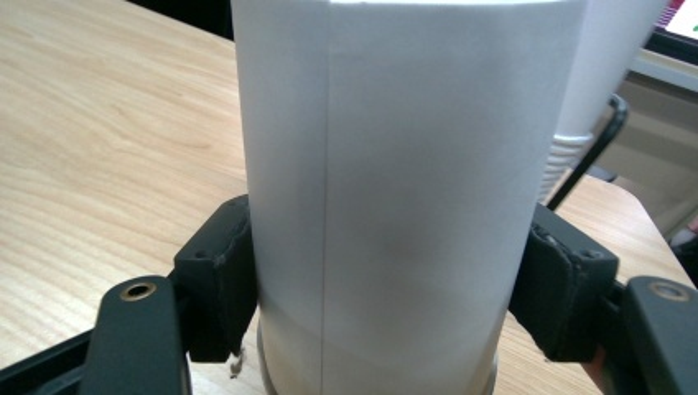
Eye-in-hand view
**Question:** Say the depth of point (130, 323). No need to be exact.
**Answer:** Roughly 2 inches

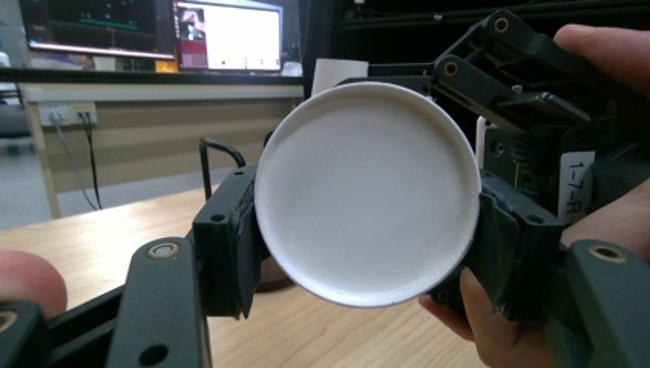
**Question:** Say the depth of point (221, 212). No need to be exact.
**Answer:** Roughly 3 inches

